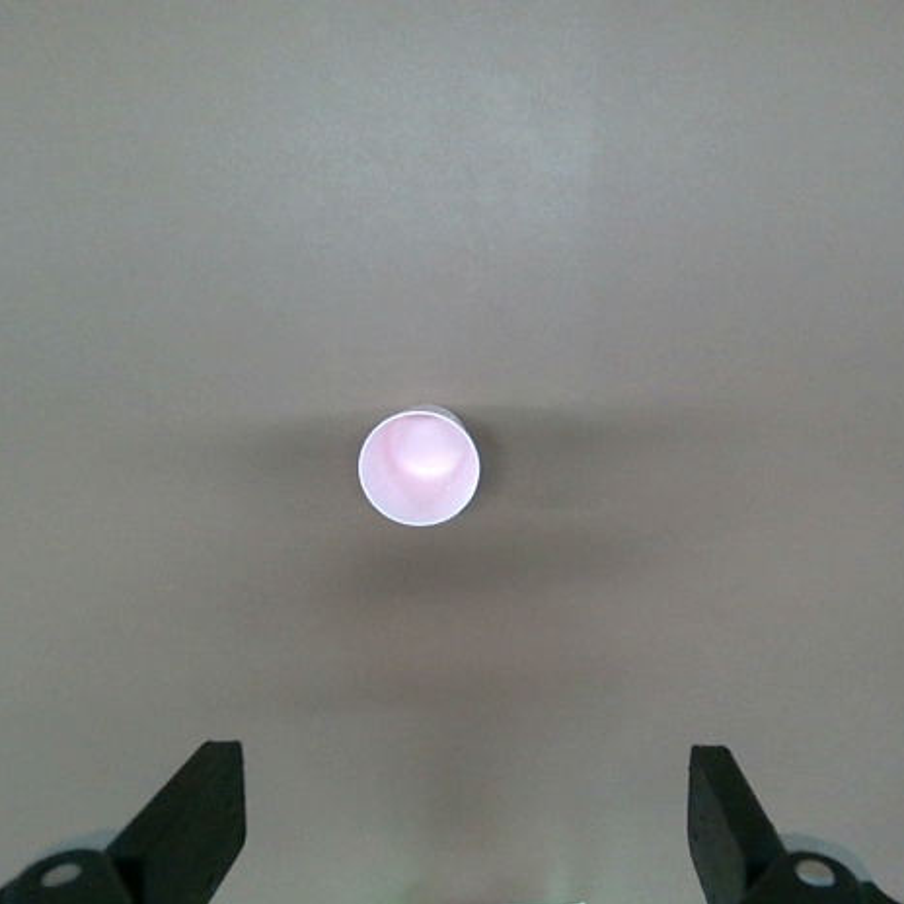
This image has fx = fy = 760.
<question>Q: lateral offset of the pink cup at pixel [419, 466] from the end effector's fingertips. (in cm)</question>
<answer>left by 6.3 centimetres</answer>
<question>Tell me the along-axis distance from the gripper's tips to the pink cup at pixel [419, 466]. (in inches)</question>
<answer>15.6 inches</answer>
